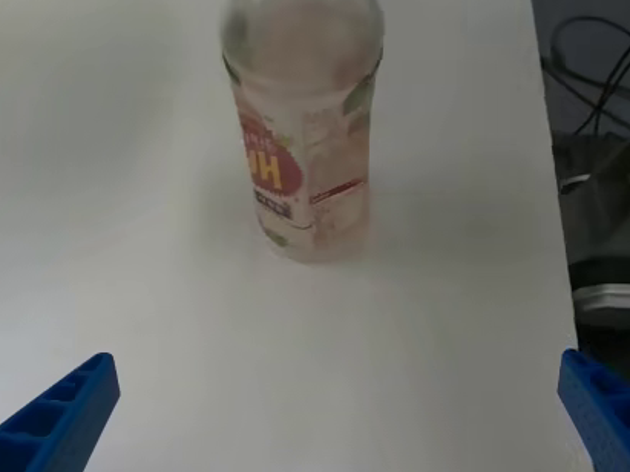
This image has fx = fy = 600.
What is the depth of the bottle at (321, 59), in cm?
23.8
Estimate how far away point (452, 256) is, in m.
0.356
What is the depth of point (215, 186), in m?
0.384
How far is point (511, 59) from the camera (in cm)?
44.8
